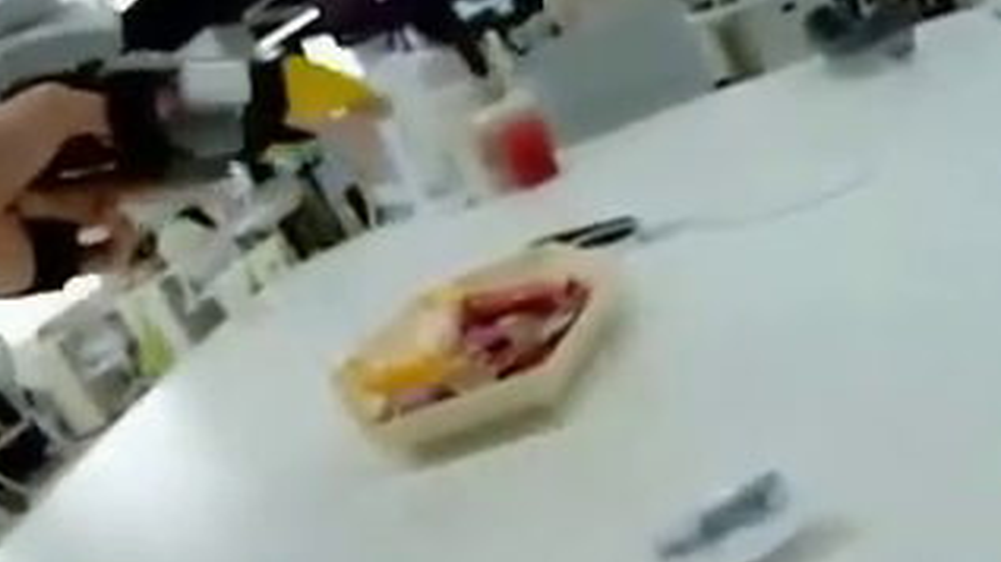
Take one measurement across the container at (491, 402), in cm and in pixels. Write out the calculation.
True span: about 18.4 cm
Opposite edges: (350, 410), (617, 295)
Span in pixels = sqrt((617 - 350)^2 + (410 - 295)^2) = 291 px
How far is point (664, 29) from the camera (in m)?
1.372
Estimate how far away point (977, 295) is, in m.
0.254
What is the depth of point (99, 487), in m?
0.638
